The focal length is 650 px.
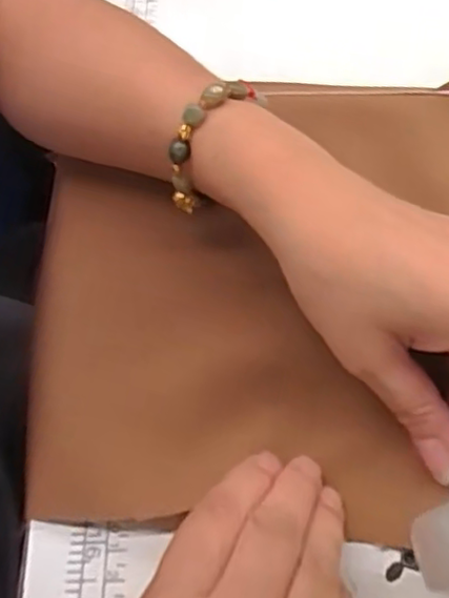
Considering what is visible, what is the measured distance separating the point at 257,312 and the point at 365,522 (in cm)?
9.5

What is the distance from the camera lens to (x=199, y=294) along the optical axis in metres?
0.326

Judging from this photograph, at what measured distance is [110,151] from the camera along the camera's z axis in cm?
32.9

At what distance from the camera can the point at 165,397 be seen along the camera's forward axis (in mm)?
307

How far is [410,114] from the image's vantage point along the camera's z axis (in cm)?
34.7

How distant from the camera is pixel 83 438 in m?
0.310

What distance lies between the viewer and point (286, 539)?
24.4 centimetres

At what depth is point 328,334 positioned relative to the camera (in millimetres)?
276

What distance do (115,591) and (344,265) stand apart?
155 mm

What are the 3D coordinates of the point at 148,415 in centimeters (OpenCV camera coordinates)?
(-3.2, 4.6, 30.5)

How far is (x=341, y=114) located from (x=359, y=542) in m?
0.205

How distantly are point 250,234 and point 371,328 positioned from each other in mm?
96

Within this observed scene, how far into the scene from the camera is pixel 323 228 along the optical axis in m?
0.263

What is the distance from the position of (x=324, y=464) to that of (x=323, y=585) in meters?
0.058

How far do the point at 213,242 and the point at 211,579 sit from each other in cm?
15.5

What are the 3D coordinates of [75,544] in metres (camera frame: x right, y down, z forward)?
(-0.060, 0.094, 0.299)

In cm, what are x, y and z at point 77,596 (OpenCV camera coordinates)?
(-5.7, 11.0, 29.3)

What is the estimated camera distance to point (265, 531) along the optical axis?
245 millimetres
